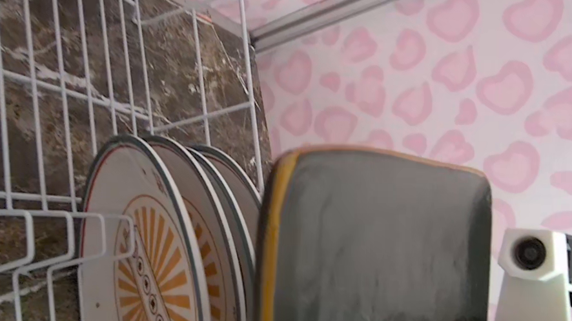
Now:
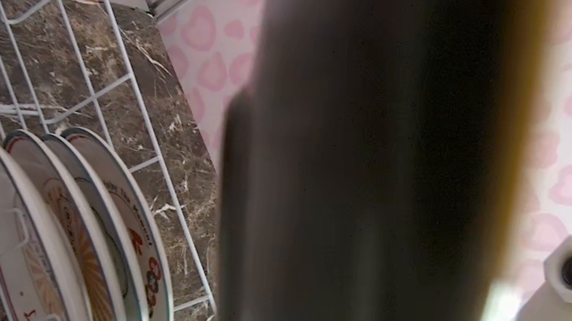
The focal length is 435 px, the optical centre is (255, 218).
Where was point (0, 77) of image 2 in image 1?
[121, 74]
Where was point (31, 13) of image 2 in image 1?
[158, 19]
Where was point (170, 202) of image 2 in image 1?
hidden
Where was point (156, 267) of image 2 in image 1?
hidden
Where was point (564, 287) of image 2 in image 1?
moved
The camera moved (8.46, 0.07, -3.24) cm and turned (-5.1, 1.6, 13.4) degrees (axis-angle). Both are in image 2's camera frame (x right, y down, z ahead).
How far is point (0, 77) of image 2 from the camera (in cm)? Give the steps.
Same point in image 1: (121, 74)
Lens distortion: small, but non-square pixels can throw off triangulation
Estimated depth ~ 45.0 cm
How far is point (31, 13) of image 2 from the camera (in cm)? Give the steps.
Same point in image 1: (158, 19)
Lens distortion: small, but non-square pixels can throw off triangulation
Estimated depth ~ 50.8 cm
